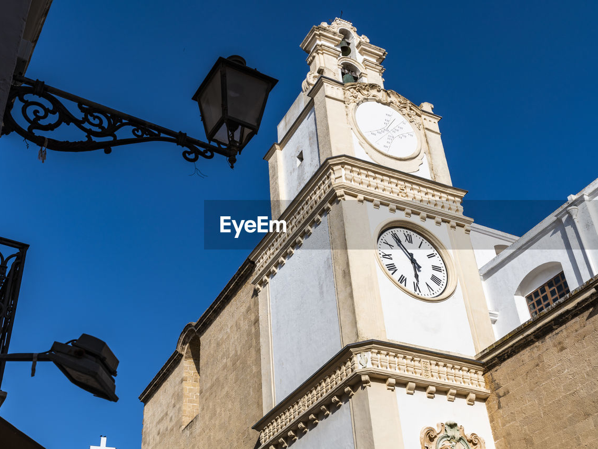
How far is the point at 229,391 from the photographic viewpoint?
1641 cm

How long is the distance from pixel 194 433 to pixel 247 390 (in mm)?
3602

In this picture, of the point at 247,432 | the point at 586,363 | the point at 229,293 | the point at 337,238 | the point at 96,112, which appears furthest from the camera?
the point at 229,293

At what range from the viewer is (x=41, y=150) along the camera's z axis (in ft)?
13.7

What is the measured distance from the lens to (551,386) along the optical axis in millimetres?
10358

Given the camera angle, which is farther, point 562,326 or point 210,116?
point 562,326

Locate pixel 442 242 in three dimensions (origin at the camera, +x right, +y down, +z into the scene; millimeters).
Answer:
(2706, 346, 13110)

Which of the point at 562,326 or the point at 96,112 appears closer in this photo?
the point at 96,112

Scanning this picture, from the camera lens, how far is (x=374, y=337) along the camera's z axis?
11037 millimetres

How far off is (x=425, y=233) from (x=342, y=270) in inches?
83.9

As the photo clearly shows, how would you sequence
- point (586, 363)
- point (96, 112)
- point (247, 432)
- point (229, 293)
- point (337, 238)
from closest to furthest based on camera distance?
point (96, 112) → point (586, 363) → point (337, 238) → point (247, 432) → point (229, 293)

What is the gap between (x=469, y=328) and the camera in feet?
40.1

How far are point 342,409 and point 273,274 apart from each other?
13.8 ft

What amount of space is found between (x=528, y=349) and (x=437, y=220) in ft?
10.9

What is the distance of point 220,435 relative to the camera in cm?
1631

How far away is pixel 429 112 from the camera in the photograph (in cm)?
1562

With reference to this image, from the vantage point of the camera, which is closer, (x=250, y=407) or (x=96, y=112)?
(x=96, y=112)

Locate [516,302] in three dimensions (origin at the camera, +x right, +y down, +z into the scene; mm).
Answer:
(4223, 1519, 13479)

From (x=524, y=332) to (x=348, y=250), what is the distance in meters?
3.12

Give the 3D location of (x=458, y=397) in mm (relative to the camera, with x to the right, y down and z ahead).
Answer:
(2568, 2771, 11174)

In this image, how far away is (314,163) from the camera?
14045 mm

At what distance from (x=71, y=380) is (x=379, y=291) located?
827cm

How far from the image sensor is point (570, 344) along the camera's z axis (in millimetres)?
10294
